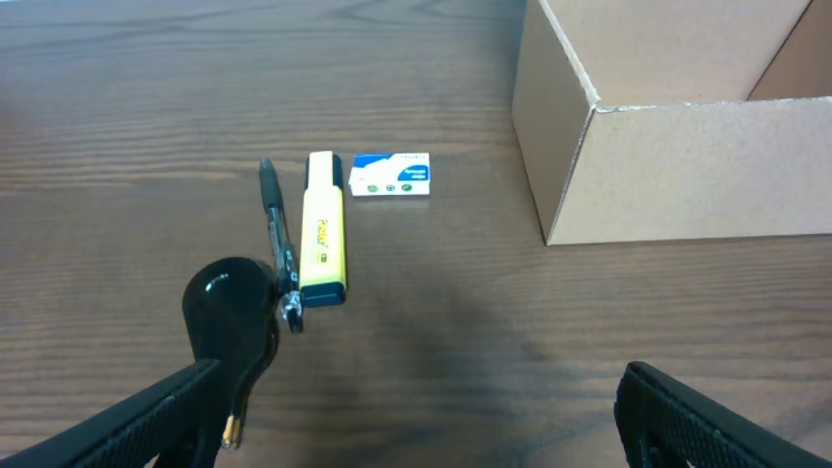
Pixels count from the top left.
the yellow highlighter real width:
2.5 centimeters.
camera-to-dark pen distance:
22.5 centimeters.
